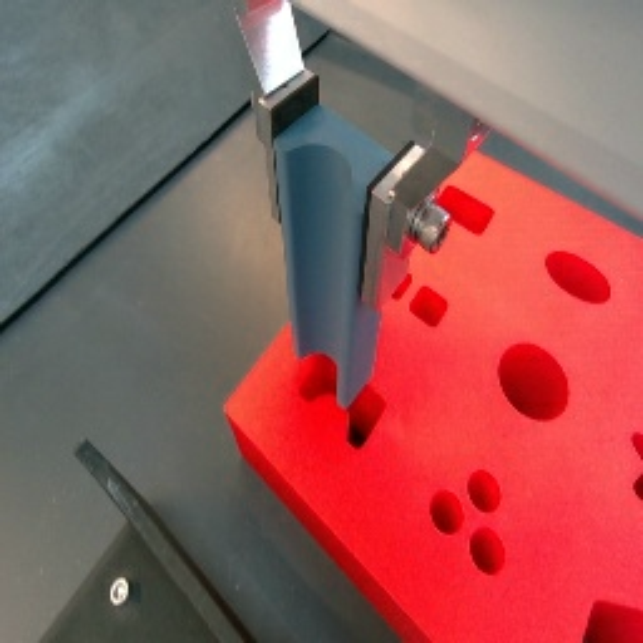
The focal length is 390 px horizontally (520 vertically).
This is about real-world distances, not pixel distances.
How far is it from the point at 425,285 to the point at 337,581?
0.136 metres

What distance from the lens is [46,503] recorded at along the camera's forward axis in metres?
0.237

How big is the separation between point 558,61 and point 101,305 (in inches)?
12.54

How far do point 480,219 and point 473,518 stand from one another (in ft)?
0.526

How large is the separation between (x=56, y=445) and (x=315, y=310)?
198 millimetres

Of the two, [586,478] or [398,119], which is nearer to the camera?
[586,478]

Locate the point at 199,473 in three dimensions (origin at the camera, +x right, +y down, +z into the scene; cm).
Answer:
(-7.1, 7.1, 24.1)

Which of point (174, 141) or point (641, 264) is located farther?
point (174, 141)

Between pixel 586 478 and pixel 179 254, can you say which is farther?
pixel 179 254

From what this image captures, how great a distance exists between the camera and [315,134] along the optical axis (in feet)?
0.420

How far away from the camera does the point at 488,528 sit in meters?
0.174

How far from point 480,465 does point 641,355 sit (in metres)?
0.106

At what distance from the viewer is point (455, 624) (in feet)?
0.519

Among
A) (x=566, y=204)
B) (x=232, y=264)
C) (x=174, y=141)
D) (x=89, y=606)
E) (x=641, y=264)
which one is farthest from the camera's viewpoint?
(x=174, y=141)

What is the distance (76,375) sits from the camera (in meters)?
0.277

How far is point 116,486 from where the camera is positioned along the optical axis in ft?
0.577

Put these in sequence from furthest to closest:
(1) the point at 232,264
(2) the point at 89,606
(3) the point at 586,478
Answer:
(1) the point at 232,264, (2) the point at 89,606, (3) the point at 586,478

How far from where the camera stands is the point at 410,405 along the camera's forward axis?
0.202 meters

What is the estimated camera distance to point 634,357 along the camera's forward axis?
208 millimetres

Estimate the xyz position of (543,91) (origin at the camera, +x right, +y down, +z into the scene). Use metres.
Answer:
(0.038, -0.028, 0.064)

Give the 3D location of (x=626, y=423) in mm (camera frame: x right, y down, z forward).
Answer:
(155, 38, 192)

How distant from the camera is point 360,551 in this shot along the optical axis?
0.172 metres
